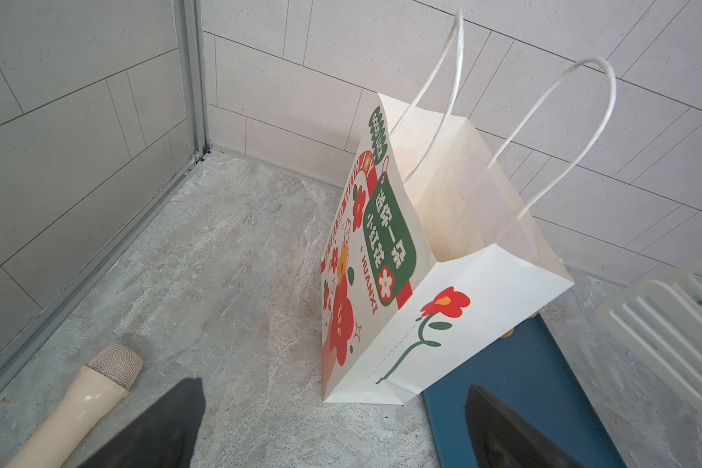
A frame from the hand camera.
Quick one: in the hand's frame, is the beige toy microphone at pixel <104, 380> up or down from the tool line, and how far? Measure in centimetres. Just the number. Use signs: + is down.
+16.7
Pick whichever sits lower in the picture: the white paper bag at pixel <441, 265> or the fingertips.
the fingertips
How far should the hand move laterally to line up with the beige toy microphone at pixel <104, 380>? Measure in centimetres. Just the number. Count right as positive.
-22.9
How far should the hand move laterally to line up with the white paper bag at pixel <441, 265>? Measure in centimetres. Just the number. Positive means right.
+6.4
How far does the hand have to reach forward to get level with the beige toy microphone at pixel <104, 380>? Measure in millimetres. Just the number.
134
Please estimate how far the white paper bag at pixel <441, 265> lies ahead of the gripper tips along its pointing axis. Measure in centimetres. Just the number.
7.9
